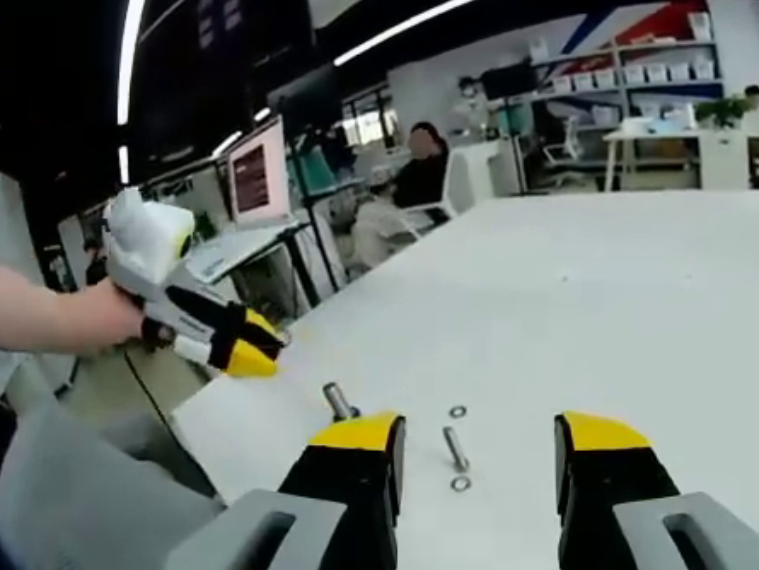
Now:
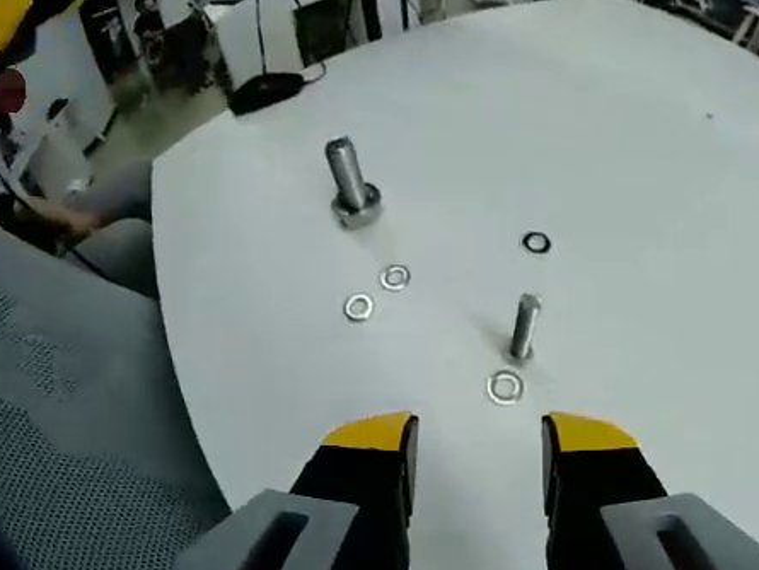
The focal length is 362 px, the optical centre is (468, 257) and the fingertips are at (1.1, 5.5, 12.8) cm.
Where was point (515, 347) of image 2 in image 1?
[458, 461]
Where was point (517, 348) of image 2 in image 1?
[459, 462]
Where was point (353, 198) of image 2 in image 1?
[344, 415]
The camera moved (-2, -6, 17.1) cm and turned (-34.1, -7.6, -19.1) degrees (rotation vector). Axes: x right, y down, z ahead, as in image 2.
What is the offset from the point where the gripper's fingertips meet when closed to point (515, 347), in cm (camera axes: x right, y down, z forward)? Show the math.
Same point in image 1: (458, 461)
Lens distortion: too large to triangulate
Depth by eye ≈ 17.8 cm
Right of the camera = (x - centre x) · depth / focal length = (515 - 468) · 17.8 / 362 = 2.3 cm
Down from the camera = (y - centre y) · depth / focal length = (347 - 257) · 17.8 / 362 = 4.4 cm
From the fingertips = (right, down, depth) - fingertips = (2.3, 4.4, 17.8) - (1.1, 5.5, 12.8) = (1.2, -1.1, 5.0) cm
If I closed now, would that point be between the fingertips? no
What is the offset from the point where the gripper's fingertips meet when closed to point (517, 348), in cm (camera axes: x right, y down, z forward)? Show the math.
Same point in image 1: (459, 462)
Lens distortion: too large to triangulate
Depth by eye ≈ 17.7 cm
Right of the camera ≈ 2.5 cm
Down from the camera ≈ 4.6 cm
From the fingertips = (right, down, depth) - fingertips = (2.5, 4.6, 17.7) - (1.1, 5.5, 12.8) = (1.4, -0.9, 4.9) cm
If I closed now, would that point be between the fingertips? no
